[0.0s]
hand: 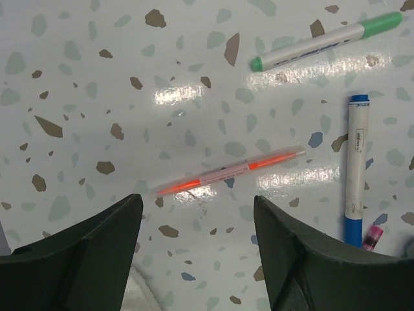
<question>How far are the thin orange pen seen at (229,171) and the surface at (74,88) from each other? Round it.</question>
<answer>17 cm.</answer>
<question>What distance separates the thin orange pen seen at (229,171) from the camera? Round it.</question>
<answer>24 cm.</answer>
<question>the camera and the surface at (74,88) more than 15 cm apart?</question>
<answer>Yes.</answer>
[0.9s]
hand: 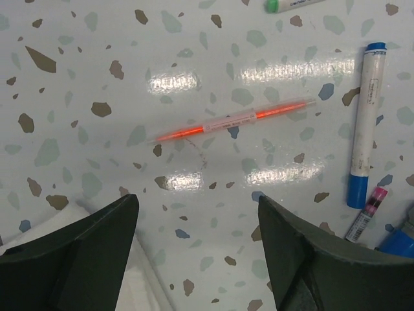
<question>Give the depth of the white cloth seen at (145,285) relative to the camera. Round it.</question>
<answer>24 cm.</answer>
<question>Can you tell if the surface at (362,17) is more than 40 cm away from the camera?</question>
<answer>No.</answer>
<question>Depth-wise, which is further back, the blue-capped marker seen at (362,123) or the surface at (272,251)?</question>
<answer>The blue-capped marker seen at (362,123).</answer>
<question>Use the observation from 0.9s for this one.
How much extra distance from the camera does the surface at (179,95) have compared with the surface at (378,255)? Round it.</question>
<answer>16 cm.</answer>
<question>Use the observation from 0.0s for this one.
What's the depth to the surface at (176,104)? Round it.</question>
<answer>24 cm.</answer>
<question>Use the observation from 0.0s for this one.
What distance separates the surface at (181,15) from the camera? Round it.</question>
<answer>22 cm.</answer>
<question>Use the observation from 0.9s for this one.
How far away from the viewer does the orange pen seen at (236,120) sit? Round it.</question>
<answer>22 cm.</answer>
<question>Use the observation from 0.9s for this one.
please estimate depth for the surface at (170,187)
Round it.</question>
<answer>25 cm.</answer>
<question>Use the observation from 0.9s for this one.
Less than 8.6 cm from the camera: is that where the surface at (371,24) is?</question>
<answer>No.</answer>
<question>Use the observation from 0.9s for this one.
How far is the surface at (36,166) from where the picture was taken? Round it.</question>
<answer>25 cm.</answer>
